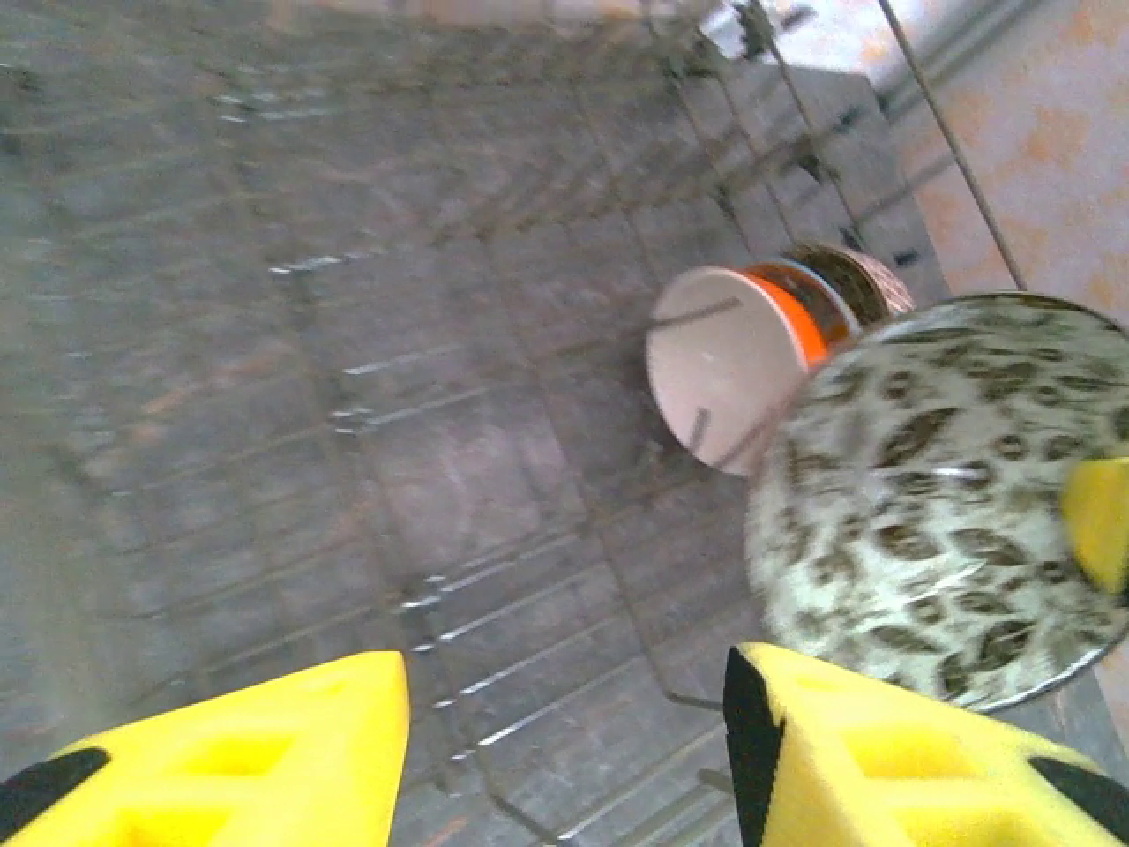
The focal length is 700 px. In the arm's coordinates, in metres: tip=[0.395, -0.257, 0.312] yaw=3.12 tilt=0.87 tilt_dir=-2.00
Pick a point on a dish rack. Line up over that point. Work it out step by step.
Dish rack: at (339, 263)
Where the gripper would land: (322, 668)
Gap right in the picture ≈ -0.013 m, ignoring height (the point only appears right of the landing spot because of the viewpoint)
Gap up in the picture ≈ 0.230 m
Picture right, in the arm's axes = (cos(yaw), sin(yaw)) = (cos(3.12), sin(3.12)) = (-1.000, 0.022)
Picture up, in the arm's axes = (-sin(yaw), cos(yaw)) = (-0.022, -1.000)
Move = gap right * picture right + gap up * picture up = -0.013 * (-1.000, 0.022) + 0.230 * (-0.022, -1.000) = (0.008, -0.230) m
Target = tip + move = (0.395, -0.257) + (0.008, -0.230) = (0.403, -0.487) m
Distance to move = sqrt(0.008^2 + (-0.230)^2) = 0.230 m
Lined up before moving (within 0.02 m)? 0.230 >= 0.02, so no
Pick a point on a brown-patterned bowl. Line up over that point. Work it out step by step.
Brown-patterned bowl: at (872, 290)
Where the gripper would land: (322, 668)
Gap right in the picture ≈ 0.259 m
Gap up in the picture ≈ 0.198 m
Picture right, in the arm's axes = (cos(yaw), sin(yaw)) = (cos(3.12), sin(3.12)) = (-1.000, 0.022)
Picture up, in the arm's axes = (-sin(yaw), cos(yaw)) = (-0.022, -1.000)
Move = gap right * picture right + gap up * picture up = 0.259 * (-1.000, 0.022) + 0.198 * (-0.022, -1.000) = (-0.263, -0.192) m
Target = tip + move = (0.395, -0.257) + (-0.263, -0.192) = (0.132, -0.449) m
Distance to move = sqrt((-0.263)^2 + (-0.192)^2) = 0.326 m
Lined up before moving (within 0.02 m)? 0.326 >= 0.02, so no
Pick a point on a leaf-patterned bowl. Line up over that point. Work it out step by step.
Leaf-patterned bowl: at (911, 563)
Where the gripper would land: (322, 668)
Gap right in the picture ≈ 0.152 m
Gap up in the picture ≈ 0.032 m
Picture right, in the arm's axes = (cos(yaw), sin(yaw)) = (cos(3.12), sin(3.12)) = (-1.000, 0.022)
Picture up, in the arm's axes = (-sin(yaw), cos(yaw)) = (-0.022, -1.000)
Move = gap right * picture right + gap up * picture up = 0.152 * (-1.000, 0.022) + 0.032 * (-0.022, -1.000) = (-0.153, -0.029) m
Target = tip + move = (0.395, -0.257) + (-0.153, -0.029) = (0.242, -0.286) m
Distance to move = sqrt((-0.153)^2 + (-0.029)^2) = 0.156 m
Lined up before moving (within 0.02 m)? 0.156 >= 0.02, so no
